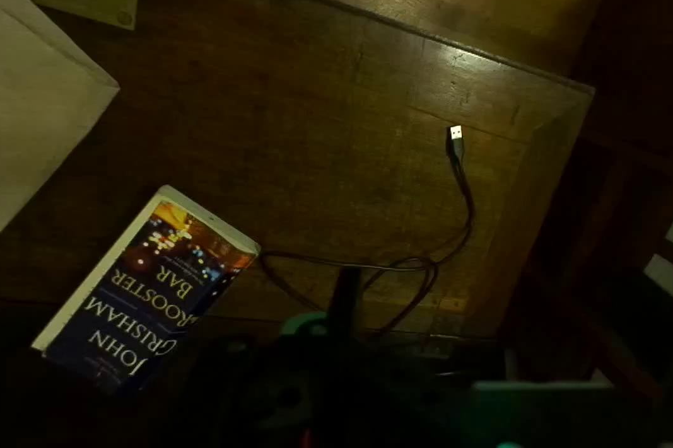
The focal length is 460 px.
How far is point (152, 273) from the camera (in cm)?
44.0
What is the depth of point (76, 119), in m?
0.40
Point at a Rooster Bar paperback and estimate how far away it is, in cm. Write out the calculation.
Pixel: (180, 254)
Edge pixels: (81, 375), (213, 215)
Apparent size = sqrt((213 - 81)**2 + (375 - 215)**2) = 207 px
True size ~ 20.5 cm
Depth = focal length * true size / apparent size = 460 * 20.5 / 207 = 45.6 cm
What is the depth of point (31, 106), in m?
0.39
